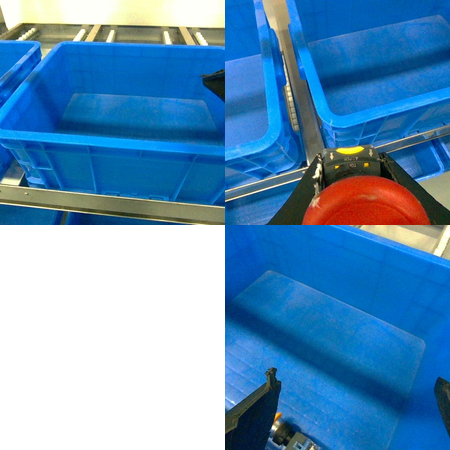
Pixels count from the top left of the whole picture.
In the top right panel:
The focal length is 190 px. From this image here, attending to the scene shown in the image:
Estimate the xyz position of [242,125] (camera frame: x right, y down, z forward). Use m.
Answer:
(-0.199, 0.026, 0.392)

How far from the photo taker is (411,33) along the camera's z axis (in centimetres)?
50.7

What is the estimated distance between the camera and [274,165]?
0.948ft

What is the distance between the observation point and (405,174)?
0.255 ft

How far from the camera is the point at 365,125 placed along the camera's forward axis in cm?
23.0

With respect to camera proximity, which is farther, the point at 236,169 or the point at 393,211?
the point at 236,169

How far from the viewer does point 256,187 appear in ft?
1.095

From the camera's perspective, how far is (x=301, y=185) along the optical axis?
0.224ft

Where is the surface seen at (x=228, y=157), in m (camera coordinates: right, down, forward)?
(-0.114, 0.047, 0.193)

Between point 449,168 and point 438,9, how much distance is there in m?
0.597

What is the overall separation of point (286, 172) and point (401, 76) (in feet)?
1.080

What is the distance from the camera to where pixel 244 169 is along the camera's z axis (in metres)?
0.256

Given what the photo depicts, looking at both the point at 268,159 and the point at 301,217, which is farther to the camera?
the point at 268,159

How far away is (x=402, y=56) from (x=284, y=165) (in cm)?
37.3

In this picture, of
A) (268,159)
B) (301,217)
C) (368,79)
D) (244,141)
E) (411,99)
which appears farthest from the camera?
(368,79)

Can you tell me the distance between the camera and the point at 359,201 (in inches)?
2.36

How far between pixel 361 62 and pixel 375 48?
0.193 ft
